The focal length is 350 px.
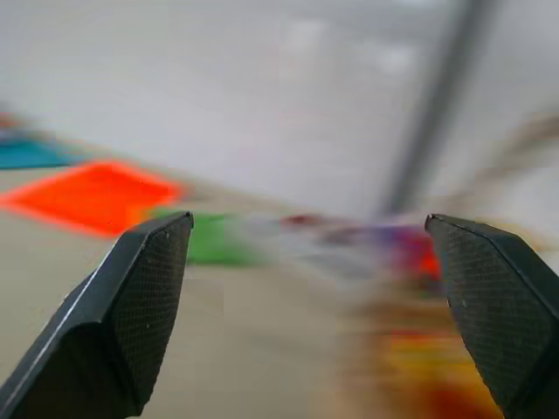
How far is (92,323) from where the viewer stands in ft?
0.178

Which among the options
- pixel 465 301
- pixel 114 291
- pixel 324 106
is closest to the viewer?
pixel 114 291

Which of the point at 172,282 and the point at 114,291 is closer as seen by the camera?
the point at 114,291

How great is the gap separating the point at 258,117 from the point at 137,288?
2.499ft

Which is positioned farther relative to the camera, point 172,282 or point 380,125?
point 380,125

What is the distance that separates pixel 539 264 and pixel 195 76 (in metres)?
0.819

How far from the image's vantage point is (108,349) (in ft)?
0.189

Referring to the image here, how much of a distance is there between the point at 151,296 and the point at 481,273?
0.071 meters

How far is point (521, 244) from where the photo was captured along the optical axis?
0.071 metres

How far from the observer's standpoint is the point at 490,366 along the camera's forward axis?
71 mm

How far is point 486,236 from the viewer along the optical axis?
0.241ft

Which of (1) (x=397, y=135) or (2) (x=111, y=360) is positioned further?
(1) (x=397, y=135)

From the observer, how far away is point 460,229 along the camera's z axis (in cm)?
8.3

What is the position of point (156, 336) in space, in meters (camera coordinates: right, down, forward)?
(-0.025, 0.027, 0.073)

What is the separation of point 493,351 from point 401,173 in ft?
2.543

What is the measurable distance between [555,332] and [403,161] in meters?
0.787

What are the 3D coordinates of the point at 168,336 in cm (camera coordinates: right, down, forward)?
(-2.5, 3.0, 8.0)

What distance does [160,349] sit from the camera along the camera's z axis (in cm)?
7.5

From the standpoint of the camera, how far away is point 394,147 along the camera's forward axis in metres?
0.789

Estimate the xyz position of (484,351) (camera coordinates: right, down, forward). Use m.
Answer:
(0.046, 0.031, 0.074)

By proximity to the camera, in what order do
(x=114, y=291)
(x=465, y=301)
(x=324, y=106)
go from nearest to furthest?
(x=114, y=291), (x=465, y=301), (x=324, y=106)

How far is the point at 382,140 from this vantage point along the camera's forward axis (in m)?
0.789
